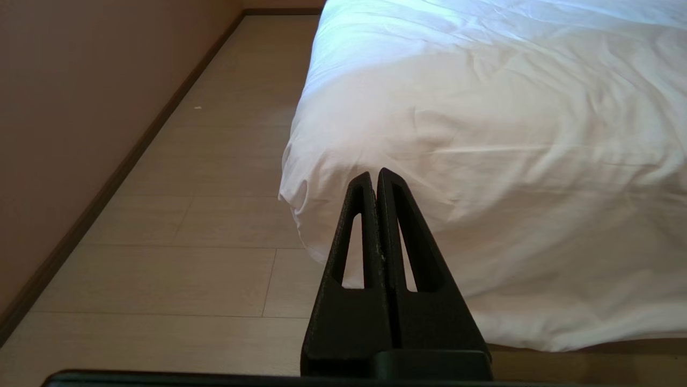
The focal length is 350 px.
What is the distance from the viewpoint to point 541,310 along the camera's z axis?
44.7 cm

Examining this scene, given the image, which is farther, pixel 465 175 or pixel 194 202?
pixel 194 202

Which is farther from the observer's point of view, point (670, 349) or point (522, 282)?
point (670, 349)

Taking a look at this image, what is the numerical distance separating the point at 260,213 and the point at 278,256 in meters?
0.170

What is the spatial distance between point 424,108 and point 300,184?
152 millimetres

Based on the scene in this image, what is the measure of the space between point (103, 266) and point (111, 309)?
14.3cm

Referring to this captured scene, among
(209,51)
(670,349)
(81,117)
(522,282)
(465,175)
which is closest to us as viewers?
(465,175)

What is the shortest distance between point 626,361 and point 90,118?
1506 mm

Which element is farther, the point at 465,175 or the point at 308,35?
the point at 308,35

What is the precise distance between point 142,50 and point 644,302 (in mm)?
1561

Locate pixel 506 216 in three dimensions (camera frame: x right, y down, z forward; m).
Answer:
(0.171, 0.020, 0.364)

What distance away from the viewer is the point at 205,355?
29.44 inches

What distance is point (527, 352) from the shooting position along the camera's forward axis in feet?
2.445

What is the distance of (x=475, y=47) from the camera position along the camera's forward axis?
440 millimetres

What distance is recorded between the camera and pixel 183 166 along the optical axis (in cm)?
119.0

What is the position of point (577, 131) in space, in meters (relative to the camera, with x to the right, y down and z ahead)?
(0.230, -0.065, 0.341)

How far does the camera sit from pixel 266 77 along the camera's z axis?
5.318 ft

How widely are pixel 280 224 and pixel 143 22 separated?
0.967 meters

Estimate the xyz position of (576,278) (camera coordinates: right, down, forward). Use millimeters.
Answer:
(284, 99, 422)

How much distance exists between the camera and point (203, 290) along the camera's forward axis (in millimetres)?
857

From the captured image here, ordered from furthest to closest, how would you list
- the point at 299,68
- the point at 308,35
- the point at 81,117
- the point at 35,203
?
the point at 308,35 > the point at 299,68 > the point at 81,117 > the point at 35,203

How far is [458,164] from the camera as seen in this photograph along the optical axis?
0.352m

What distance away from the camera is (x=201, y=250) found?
94.2 centimetres
